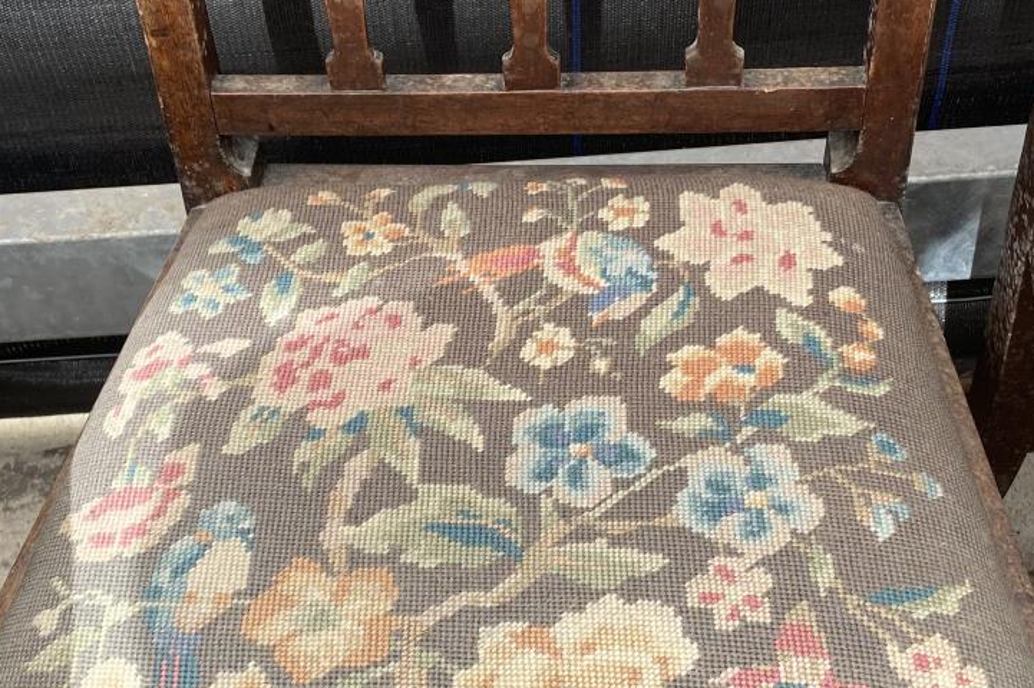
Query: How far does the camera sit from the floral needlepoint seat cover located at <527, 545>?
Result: 85.0 cm.
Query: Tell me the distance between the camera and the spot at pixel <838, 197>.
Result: 102.5 cm.
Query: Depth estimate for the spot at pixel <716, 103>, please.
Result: 103.2 cm.
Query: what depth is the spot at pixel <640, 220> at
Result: 101.2 cm.
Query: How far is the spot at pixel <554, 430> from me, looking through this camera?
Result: 89.5 cm.
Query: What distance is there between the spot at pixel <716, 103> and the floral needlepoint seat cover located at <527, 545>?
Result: 31.3 cm.
